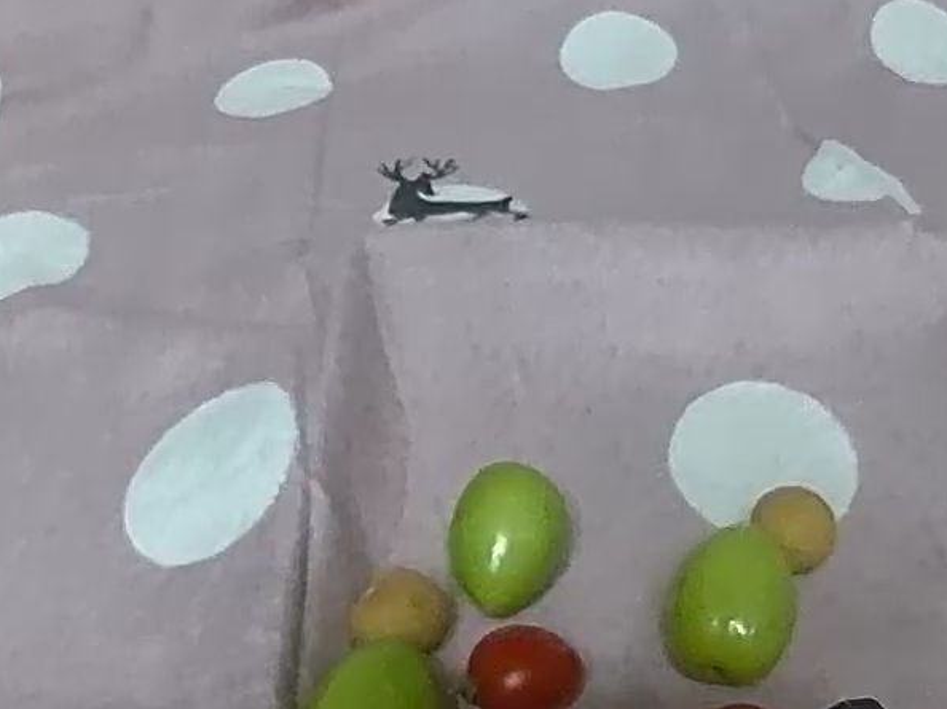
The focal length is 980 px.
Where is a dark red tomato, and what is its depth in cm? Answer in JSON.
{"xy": [525, 673], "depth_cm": 25.0}
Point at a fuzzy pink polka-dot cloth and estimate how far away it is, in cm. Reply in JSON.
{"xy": [276, 141], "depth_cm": 50.4}
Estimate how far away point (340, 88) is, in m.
0.55
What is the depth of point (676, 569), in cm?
29.5
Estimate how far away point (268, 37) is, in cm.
57.5
